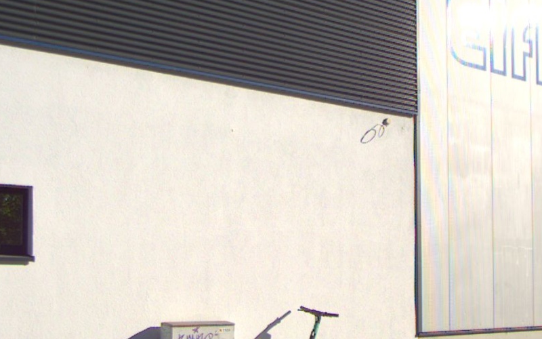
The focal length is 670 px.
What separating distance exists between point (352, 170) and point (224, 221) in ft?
7.19

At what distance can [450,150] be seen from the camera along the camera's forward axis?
10.4 meters

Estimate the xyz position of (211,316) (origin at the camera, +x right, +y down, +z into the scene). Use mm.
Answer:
(-719, 1692, 7871)

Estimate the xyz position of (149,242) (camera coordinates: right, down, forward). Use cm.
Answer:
(-139, 80, 759)

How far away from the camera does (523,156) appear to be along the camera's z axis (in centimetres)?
1133

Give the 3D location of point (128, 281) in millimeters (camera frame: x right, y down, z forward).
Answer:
(-1594, 1196, 7344)

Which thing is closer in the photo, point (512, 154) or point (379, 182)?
point (379, 182)

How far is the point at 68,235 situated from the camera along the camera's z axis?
710cm

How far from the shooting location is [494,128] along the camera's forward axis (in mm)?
11044

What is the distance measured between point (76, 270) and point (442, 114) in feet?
19.8

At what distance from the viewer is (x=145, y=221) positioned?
7.58 meters

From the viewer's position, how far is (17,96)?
7.03 m

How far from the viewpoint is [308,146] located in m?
8.98

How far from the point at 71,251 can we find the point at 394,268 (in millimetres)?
4648

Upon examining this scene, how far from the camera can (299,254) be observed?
28.5ft

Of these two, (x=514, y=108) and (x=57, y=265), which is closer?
(x=57, y=265)

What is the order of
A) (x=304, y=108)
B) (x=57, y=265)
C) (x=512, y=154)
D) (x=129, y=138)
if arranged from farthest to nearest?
1. (x=512, y=154)
2. (x=304, y=108)
3. (x=129, y=138)
4. (x=57, y=265)

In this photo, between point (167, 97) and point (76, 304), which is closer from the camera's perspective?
point (76, 304)

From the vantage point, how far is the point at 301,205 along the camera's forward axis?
879 centimetres

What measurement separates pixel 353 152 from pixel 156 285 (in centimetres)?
340

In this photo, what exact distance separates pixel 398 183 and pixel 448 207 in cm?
105

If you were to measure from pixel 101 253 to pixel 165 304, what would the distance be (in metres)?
0.94

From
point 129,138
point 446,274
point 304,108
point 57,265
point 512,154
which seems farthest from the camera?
point 512,154
